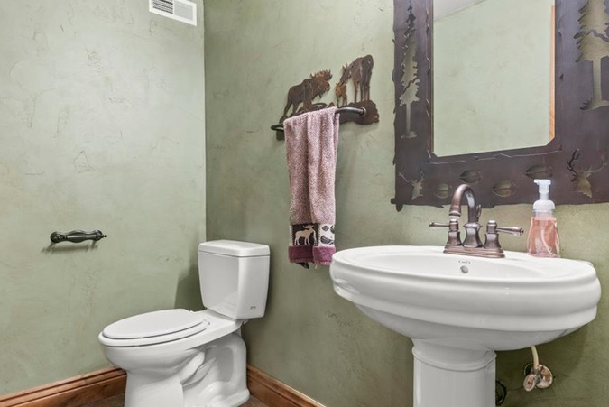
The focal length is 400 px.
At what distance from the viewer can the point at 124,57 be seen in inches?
78.3

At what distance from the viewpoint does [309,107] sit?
5.48 ft

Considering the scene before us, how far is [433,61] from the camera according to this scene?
1.29m

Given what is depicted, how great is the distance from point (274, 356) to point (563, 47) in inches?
63.6

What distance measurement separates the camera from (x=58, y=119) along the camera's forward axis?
71.0 inches

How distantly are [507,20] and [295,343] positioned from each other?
4.70 ft

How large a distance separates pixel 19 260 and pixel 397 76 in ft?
5.80

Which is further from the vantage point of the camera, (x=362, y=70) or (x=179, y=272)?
(x=179, y=272)

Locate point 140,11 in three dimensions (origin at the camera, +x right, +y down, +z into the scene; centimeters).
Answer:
(-87, -101, 204)

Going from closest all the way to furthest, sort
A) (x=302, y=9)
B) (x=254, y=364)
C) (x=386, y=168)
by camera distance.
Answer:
(x=386, y=168) < (x=302, y=9) < (x=254, y=364)

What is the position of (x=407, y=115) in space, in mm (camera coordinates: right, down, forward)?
(338, -293, 1345)

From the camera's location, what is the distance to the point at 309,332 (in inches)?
67.3

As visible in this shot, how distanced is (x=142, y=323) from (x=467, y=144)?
4.70ft

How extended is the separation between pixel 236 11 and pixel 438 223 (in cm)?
153

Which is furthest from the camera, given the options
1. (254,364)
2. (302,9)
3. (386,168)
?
(254,364)

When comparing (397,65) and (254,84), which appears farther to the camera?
(254,84)

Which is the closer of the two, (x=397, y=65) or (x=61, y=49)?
(x=397, y=65)

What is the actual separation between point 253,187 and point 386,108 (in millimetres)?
815

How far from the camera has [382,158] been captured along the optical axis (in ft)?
4.67

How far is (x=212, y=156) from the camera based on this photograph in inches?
88.1

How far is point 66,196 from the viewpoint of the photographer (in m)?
1.83

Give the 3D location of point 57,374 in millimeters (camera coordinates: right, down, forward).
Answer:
(-1165, 800, 1822)

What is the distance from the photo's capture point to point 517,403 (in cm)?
113
